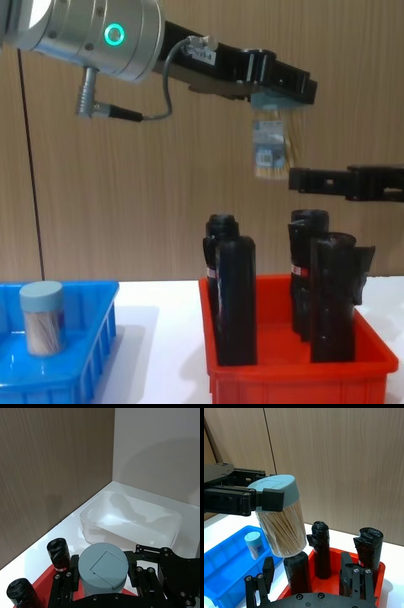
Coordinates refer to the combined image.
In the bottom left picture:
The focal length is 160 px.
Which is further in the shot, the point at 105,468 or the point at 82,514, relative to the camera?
the point at 105,468

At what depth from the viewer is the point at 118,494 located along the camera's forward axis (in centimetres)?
64.6

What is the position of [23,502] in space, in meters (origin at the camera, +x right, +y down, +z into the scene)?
(-0.239, -0.018, 0.508)

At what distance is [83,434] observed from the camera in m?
0.625

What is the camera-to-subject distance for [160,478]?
0.802 m

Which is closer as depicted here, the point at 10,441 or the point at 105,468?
the point at 10,441

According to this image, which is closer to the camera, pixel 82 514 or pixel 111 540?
pixel 111 540

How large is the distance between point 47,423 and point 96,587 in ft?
1.589

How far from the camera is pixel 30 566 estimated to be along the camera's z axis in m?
0.534

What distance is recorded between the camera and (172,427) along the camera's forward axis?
65.9cm

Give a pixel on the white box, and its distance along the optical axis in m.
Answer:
(129, 520), 0.682 m

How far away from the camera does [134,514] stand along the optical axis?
65.5 centimetres

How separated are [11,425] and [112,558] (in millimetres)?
414

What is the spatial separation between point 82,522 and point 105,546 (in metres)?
0.364

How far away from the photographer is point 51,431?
1.643ft

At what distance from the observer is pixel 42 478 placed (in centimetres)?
53.7

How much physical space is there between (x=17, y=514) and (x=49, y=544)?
0.618 feet

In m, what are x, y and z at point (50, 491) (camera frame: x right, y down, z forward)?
(-0.179, -0.058, 0.585)
